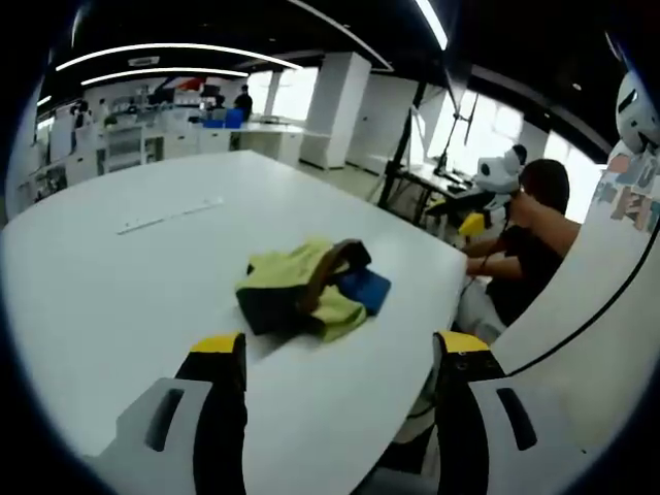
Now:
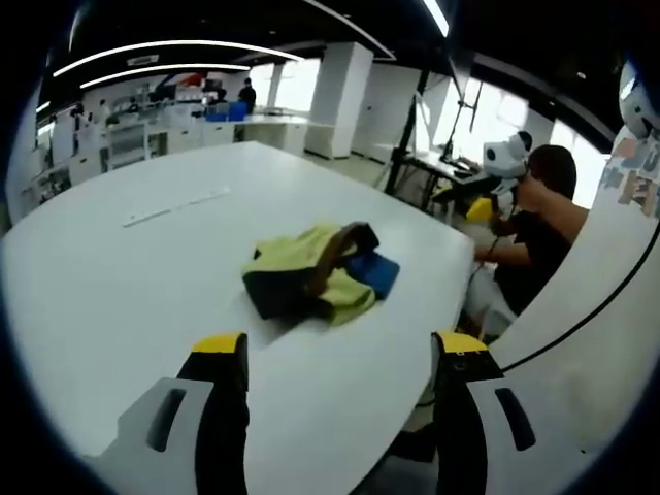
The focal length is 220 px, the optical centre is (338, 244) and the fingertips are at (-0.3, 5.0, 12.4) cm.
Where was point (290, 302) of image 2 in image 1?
[282, 319]
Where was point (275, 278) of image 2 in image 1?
[268, 295]
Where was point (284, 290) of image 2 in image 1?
[276, 307]
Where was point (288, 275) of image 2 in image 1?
[280, 292]
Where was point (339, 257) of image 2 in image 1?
[331, 274]
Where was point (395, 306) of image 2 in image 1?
[386, 322]
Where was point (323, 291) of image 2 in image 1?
[315, 308]
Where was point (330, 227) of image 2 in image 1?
[322, 244]
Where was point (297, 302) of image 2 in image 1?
[289, 319]
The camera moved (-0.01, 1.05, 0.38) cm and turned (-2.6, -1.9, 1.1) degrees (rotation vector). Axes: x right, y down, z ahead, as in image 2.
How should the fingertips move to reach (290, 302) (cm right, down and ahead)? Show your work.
Match in image 1: (282, 319)
Lens distortion: small
Corrected for the turn = (282, 319) rotated by (2.6, 1.9, -1.1) degrees = (292, 308)
Disparity in y = 308 - 302 = 6 px, too small to triangulate
Estimated depth ≈ 24.3 cm
Right of the camera ≈ -5.6 cm
Down from the camera ≈ 6.7 cm
From the fingertips = (right, down, depth) - fingertips = (-5.6, 6.7, 24.3) - (-0.3, 5.0, 12.4) = (-5.3, 1.7, 11.9) cm
Is that point where the fingertips would close? no
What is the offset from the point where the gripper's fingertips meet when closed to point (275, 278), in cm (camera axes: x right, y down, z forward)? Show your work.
Match in image 1: (268, 295)
Lens distortion: small
Corrected for the turn = (268, 295) rotated by (2.6, 1.9, -1.1) degrees = (277, 285)
Disparity in y = 285 - 278 = 7 px, too small to triangulate
Estimated depth ≈ 25.3 cm
Right of the camera ≈ -7.5 cm
Down from the camera ≈ 4.1 cm
From the fingertips = (right, down, depth) - fingertips = (-7.5, 4.1, 25.3) - (-0.3, 5.0, 12.4) = (-7.2, -0.9, 12.9) cm
Is that point where the fingertips would close? no
